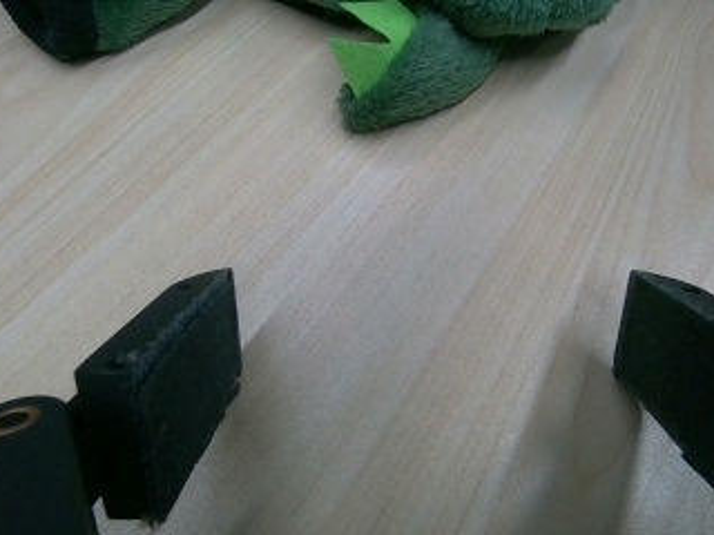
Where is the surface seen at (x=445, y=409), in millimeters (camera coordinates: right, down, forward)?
(18, 29, 98)

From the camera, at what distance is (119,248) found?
0.395ft

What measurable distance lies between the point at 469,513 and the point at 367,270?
5.5 cm

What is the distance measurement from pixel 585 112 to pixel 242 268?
0.343ft

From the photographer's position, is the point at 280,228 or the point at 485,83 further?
the point at 485,83

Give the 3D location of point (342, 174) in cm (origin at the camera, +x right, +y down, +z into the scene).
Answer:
(-0.4, -2.4, 12.8)

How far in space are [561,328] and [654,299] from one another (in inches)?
1.18

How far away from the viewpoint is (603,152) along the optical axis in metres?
0.13

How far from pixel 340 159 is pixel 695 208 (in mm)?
92

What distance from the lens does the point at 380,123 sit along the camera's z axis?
131mm

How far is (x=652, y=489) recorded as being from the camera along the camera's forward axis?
89 millimetres

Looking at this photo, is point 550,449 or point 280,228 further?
point 280,228

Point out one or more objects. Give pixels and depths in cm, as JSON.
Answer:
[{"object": "light-green tag", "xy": [367, 59], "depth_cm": 12.4}]

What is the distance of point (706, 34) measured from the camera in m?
0.15

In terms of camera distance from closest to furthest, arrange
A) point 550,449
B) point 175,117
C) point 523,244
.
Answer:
point 550,449, point 523,244, point 175,117

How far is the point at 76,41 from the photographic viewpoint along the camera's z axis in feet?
0.48

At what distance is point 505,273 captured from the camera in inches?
4.41

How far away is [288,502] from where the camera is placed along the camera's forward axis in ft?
0.30
